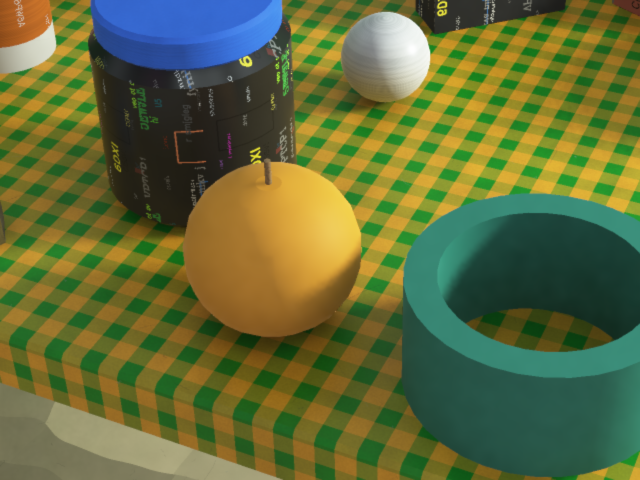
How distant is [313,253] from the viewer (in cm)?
48.7

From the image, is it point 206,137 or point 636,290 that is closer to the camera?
point 636,290

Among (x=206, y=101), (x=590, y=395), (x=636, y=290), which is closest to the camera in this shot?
(x=590, y=395)

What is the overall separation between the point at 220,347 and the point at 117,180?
0.101 m

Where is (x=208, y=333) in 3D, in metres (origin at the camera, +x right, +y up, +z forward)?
(-0.044, -0.037, 0.528)

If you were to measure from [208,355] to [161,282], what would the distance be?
0.162ft

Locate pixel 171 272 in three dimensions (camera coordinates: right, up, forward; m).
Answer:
(-0.062, -0.013, 0.558)

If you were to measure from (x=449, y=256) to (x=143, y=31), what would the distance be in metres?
0.149

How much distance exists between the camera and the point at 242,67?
535 mm

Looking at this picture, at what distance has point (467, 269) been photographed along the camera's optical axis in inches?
20.10

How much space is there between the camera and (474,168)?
0.610m

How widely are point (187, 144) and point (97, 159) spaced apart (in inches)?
3.60

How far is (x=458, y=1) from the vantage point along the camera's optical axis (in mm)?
695

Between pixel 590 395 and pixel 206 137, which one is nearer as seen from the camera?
pixel 590 395

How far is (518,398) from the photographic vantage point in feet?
1.458

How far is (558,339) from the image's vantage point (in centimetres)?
52.0

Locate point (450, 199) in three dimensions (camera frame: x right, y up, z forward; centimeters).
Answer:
(5.7, 1.8, 59.2)

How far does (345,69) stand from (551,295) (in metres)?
0.171

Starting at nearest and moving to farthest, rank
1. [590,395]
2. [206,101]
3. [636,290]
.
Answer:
[590,395], [636,290], [206,101]

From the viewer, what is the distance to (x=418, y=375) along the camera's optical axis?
475mm

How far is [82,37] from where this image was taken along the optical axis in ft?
2.333

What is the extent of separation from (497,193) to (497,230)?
9.0 cm
